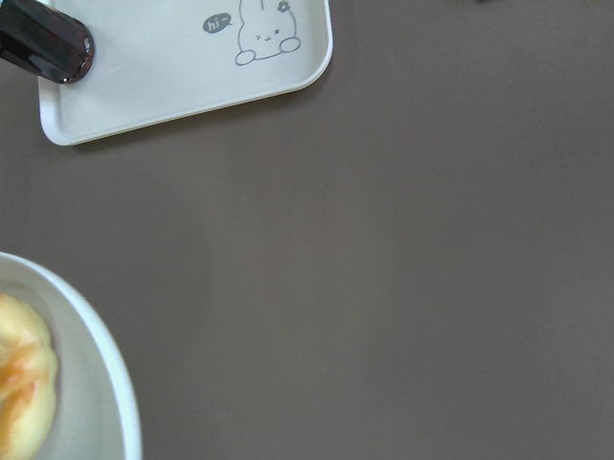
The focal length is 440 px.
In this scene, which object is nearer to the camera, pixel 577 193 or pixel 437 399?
pixel 577 193

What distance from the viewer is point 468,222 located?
12.22 inches

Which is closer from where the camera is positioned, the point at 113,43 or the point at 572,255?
the point at 572,255

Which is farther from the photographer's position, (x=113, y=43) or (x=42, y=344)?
(x=113, y=43)

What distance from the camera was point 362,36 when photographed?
13.47 inches

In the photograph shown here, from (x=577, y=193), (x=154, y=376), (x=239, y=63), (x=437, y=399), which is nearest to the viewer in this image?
(x=577, y=193)

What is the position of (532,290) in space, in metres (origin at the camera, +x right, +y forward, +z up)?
(0.150, 0.295, -0.042)

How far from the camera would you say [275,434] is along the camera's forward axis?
357 mm

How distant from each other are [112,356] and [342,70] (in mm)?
259

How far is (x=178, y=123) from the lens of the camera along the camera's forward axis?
40.0cm

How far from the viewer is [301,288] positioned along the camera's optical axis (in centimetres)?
35.3

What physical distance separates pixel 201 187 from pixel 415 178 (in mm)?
184

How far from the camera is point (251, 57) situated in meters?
0.373

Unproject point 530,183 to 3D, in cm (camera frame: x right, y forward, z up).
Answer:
(14.9, 29.8, 3.0)

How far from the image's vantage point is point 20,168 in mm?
470

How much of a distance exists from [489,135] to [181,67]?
268 millimetres

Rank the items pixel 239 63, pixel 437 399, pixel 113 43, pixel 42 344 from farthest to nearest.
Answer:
pixel 113 43 > pixel 239 63 > pixel 437 399 > pixel 42 344

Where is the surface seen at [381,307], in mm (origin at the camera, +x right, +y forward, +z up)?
(54, 330, -59)

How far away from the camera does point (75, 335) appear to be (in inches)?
8.91

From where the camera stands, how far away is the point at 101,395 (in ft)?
0.716

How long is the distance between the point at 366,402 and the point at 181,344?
6.62 inches

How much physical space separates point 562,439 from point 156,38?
453 millimetres

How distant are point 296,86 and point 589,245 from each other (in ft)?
0.770
